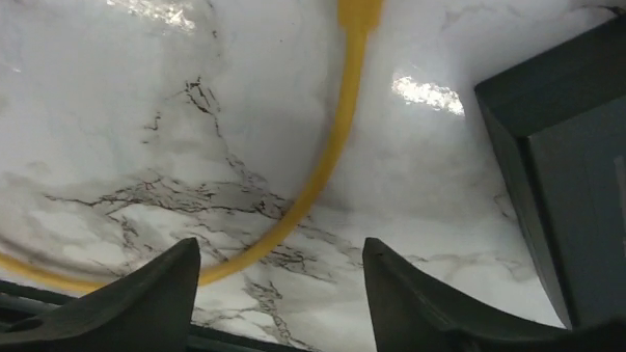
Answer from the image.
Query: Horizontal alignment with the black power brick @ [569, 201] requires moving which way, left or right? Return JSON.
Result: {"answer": "right"}
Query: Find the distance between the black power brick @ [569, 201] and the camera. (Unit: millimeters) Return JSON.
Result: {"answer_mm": 112}
